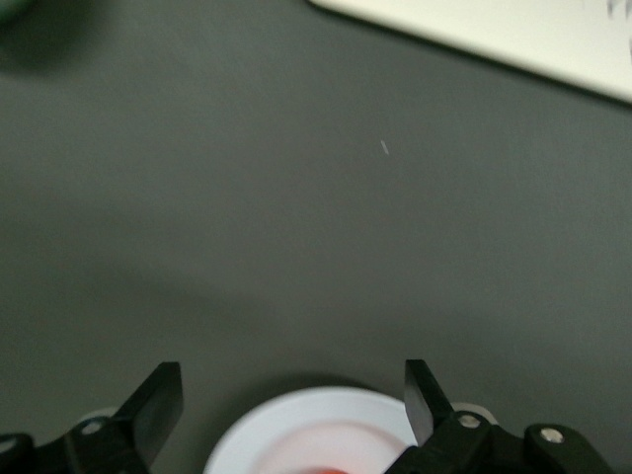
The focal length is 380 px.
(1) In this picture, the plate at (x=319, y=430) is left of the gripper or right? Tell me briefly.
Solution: From what I can see, right.
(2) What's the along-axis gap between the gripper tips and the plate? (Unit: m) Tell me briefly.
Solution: Close to 0.15 m.
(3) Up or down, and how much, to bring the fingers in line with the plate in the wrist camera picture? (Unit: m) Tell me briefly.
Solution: Jog 0.11 m down.
